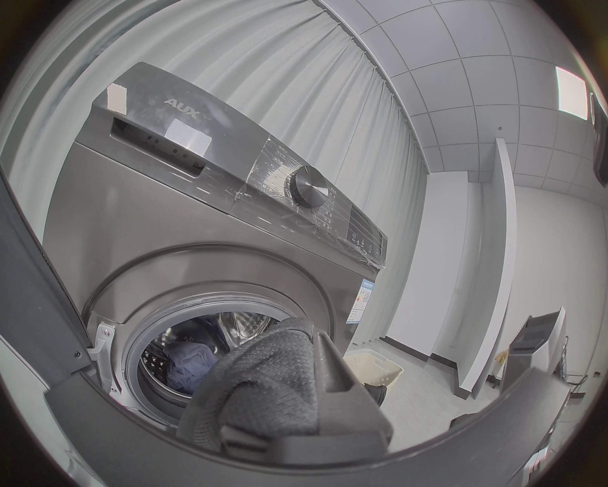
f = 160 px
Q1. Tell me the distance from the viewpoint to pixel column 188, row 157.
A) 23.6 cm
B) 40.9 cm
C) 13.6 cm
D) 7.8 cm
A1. C)

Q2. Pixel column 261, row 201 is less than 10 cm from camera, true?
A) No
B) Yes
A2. A)

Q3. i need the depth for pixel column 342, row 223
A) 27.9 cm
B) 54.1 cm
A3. A)

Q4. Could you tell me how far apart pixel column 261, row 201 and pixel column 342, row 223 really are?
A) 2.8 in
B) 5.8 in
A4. B)

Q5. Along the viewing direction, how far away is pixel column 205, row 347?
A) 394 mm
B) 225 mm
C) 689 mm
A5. A)

